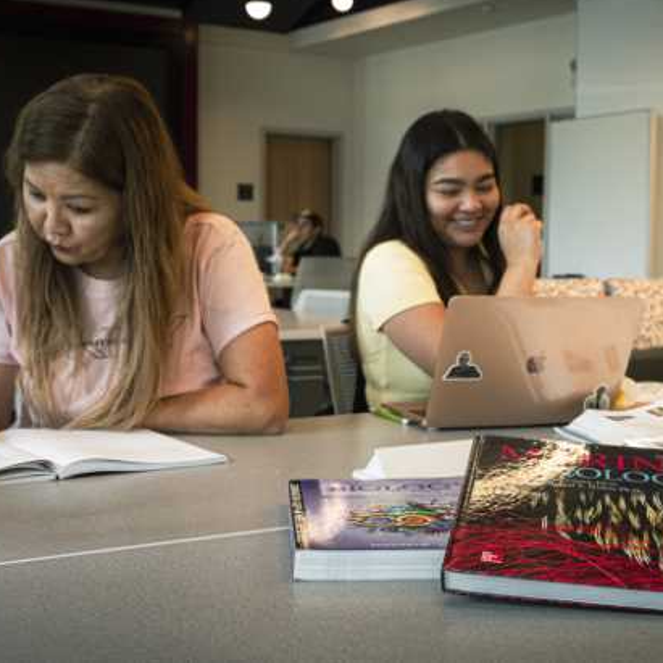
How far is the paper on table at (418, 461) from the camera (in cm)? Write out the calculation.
Endpoints: (352, 472), (467, 463)
True size ~ 14.6 cm
Apparent size = sqrt((467 - 352)**2 + (472 - 463)**2) = 115 px
Focal length ~ 1050 px
Depth = focal length * true size / apparent size = 1050 * 14.6 / 115 = 133.3 cm
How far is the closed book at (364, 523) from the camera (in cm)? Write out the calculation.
Endpoints: (290, 529), (453, 526)
True size ~ 15.9 cm
Apparent size = sqrt((453 - 290)**2 + (529 - 526)**2) = 163 px
Depth = focal length * true size / apparent size = 1050 * 15.9 / 163 = 102.4 cm
